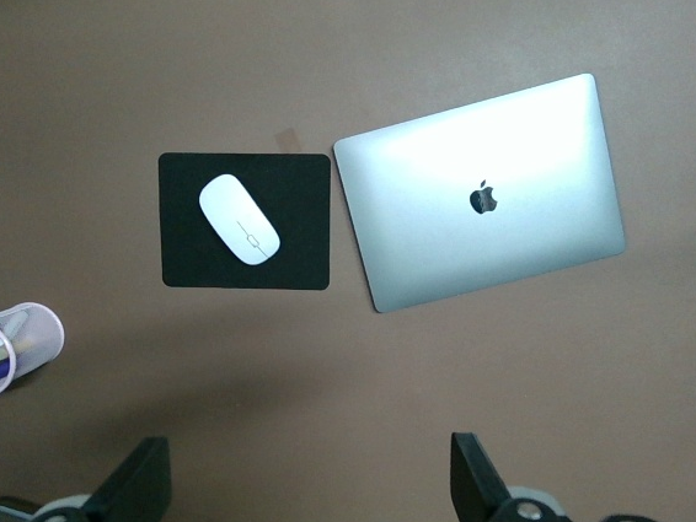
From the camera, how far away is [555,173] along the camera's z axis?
547mm

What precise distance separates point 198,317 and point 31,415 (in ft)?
0.873

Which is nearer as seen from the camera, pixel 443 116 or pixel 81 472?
pixel 443 116

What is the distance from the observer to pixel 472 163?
1.799 feet

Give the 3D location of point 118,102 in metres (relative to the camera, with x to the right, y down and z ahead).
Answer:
(-0.271, -0.187, 0.558)

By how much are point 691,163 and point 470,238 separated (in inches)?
10.46

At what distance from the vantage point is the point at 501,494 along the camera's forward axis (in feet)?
0.375

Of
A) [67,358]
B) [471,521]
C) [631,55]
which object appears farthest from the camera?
[67,358]

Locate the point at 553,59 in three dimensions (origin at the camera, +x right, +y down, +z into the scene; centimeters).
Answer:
(23.2, -22.7, 53.7)

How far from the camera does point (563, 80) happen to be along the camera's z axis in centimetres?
53.6

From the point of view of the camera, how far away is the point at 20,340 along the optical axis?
53.1cm

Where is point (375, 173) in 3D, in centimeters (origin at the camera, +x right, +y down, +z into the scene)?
(3.2, -10.1, 55.3)

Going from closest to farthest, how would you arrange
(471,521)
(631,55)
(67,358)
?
(471,521), (631,55), (67,358)

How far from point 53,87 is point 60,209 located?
144 millimetres

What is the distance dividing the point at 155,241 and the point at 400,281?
11.85 inches

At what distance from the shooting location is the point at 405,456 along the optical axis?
60.3cm

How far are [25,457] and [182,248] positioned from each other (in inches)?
14.18

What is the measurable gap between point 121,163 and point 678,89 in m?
0.649

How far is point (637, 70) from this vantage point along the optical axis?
535 mm

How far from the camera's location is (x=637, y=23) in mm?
529

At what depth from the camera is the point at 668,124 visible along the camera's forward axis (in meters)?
0.542

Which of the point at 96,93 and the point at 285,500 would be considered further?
the point at 285,500

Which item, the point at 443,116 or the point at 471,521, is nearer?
the point at 471,521
